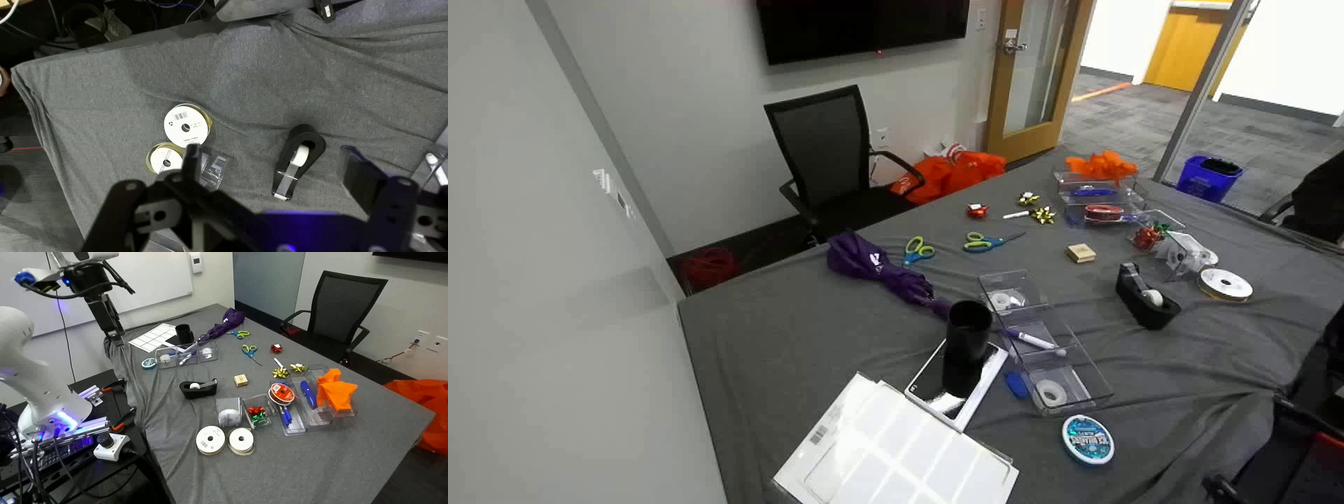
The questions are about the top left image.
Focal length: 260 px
Input: How far does the camera sit from the spot at (114, 124)? Answer in centimetres. Number only.
Output: 62.1
Input: Compare the depth of the spot at (110, 184) and the spot at (73, 233). Which is farther?
Output: spot at (73, 233)
Input: Is the spot at (25, 29) set back farther from the camera than the table located at (238, 77)?
Output: Yes
Input: Find the depth of the spot at (125, 48). Answer in centimetres. Number only.
Output: 54.5
Input: How far off is the spot at (360, 96) from whoever took this picture? Answer in centimetres. Number only.
Output: 49.4
Input: what depth is the spot at (214, 189) at
Answer in centimetres. Number only.
Output: 56.5
